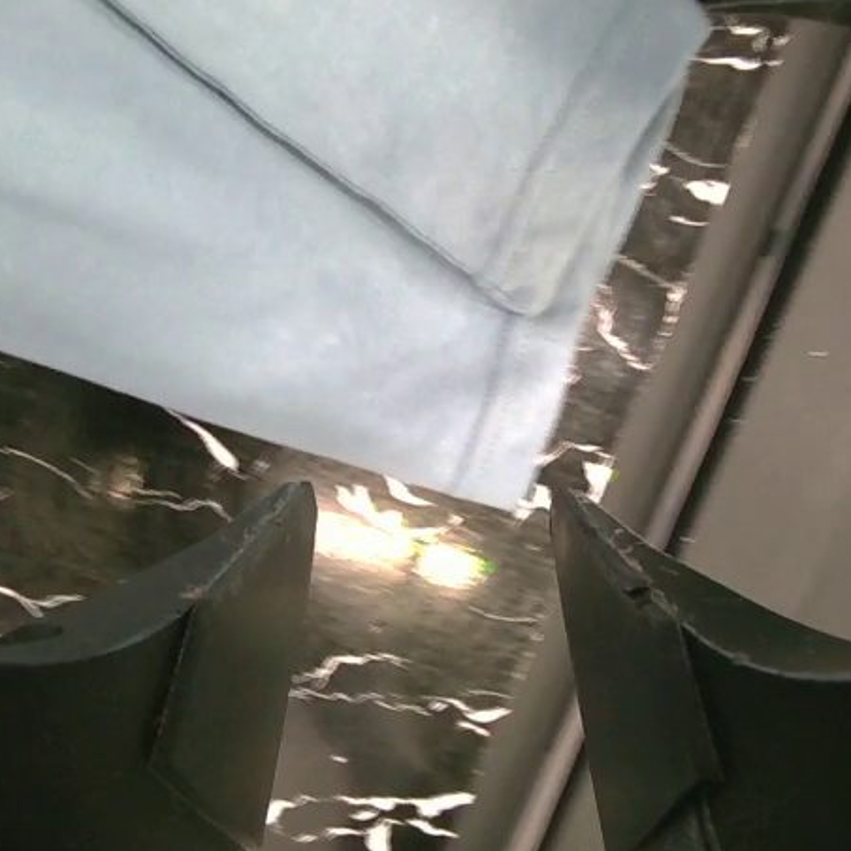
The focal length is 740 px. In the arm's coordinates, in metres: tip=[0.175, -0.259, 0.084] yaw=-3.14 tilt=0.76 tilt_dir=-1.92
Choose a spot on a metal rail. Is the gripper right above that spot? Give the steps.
Metal rail: at (706, 407)
Spot straight below the gripper: (354, 439)
Error right in the picture ≈ 0.127 m
Error up in the picture ≈ 0.005 m
Picture right, in the arm's axes = (cos(yaw), sin(yaw)) = (cos(-3.14), sin(-3.14)) = (-1.000, -0.002)
Picture up, in the arm's axes = (-sin(yaw), cos(yaw)) = (0.002, -1.000)
Move = error right × picture right + error up × picture up = 0.127 × (-1.000, -0.002) + 0.005 × (0.002, -1.000) = (-0.127, -0.005) m
Target = tip + move = (0.175, -0.259) + (-0.127, -0.005) = (0.048, -0.264) m
Length of the move = √((-0.127)² + (-0.005)²) = 0.127 m
Lined up (within 0.02 m)? 0.127 ≥ 0.02, so no
